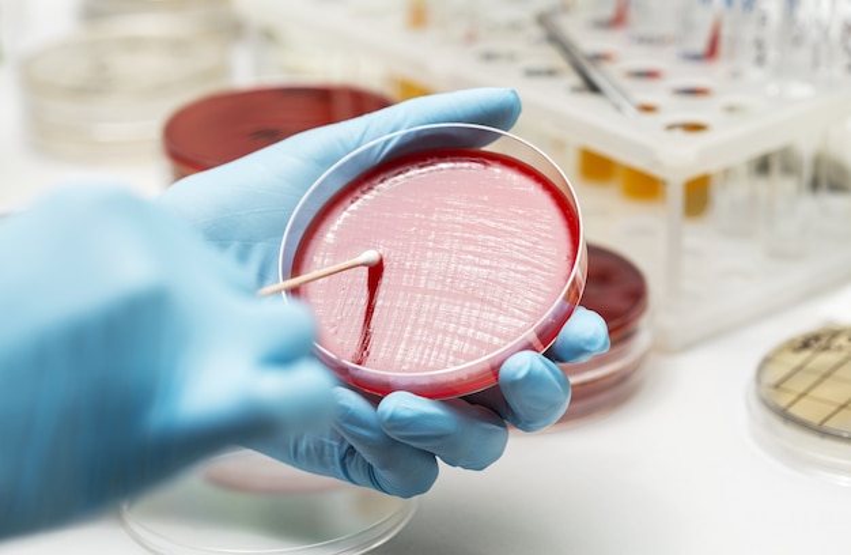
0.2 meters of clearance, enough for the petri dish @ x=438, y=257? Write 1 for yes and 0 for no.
1
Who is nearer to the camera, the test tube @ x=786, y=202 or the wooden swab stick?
wooden swab stick
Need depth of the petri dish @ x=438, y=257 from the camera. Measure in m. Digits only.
0.58
